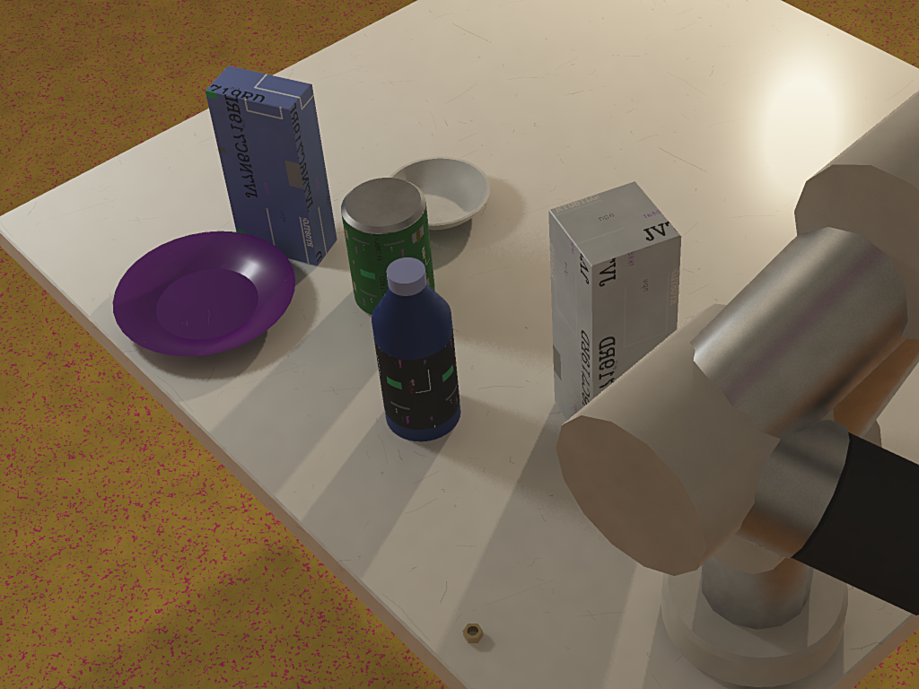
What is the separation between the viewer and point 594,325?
3.759ft

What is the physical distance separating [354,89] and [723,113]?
39.0 centimetres

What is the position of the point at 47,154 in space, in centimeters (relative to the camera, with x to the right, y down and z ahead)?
(-79.0, -36.4, 295.1)

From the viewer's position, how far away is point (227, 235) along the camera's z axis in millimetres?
1455

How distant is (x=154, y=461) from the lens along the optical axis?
237.6cm

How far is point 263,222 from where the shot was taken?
143.3 cm

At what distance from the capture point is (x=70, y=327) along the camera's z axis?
2.604 meters

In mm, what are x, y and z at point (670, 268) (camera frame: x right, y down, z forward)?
(156, -56, 1139)

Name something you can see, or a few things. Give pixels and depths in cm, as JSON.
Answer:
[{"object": "bottle", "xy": [415, 355], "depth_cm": 120.8}, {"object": "box", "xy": [608, 289], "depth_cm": 112.6}]

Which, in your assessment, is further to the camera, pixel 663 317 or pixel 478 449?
pixel 478 449

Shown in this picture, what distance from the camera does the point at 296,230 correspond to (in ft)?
4.658

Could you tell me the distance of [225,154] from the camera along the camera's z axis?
4.561ft

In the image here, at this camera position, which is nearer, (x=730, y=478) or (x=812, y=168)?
(x=730, y=478)

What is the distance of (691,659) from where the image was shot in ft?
3.623

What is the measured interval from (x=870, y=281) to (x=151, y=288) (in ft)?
2.705

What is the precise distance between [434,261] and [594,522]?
2.067ft

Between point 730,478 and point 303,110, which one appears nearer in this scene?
point 730,478

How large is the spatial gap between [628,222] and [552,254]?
0.072m
